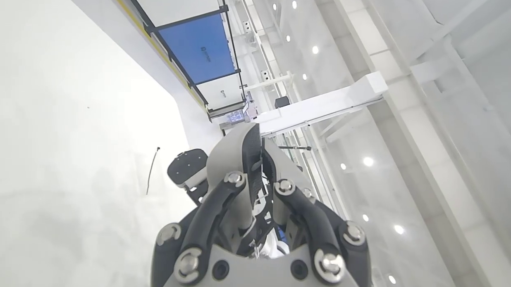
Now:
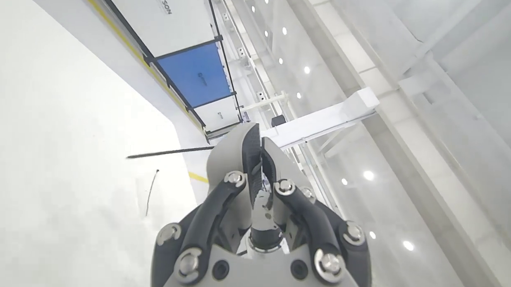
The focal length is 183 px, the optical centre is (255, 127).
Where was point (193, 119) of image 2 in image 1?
[196, 97]
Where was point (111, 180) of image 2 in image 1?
[109, 156]
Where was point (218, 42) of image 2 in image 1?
[223, 13]
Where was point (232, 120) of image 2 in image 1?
[235, 99]
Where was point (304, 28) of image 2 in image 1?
[316, 3]
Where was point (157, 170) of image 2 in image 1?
[158, 148]
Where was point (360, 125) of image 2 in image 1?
[365, 111]
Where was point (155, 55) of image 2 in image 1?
[156, 25]
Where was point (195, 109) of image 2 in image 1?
[198, 86]
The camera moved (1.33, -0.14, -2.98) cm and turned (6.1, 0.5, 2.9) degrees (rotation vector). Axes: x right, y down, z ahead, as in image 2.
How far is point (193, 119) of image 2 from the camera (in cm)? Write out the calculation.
Match in image 1: (196, 97)
Lens distortion: small
With the camera's turn undone = (196, 97) rotated by (-6.1, -0.5, -2.9) degrees = (194, 120)
Parallax in x = 194 − 193 = 1 px, too small to triangulate
Depth by eye ≈ 242.5 cm
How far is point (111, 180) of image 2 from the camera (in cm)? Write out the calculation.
Match in image 1: (109, 156)
Lens distortion: small
With the camera's turn undone = (109, 156) rotated by (-6.1, -0.5, -2.9) degrees = (105, 184)
Parallax in x = 105 − 111 = -6 px, too small to triangulate
Depth by eye ≈ 33.3 cm
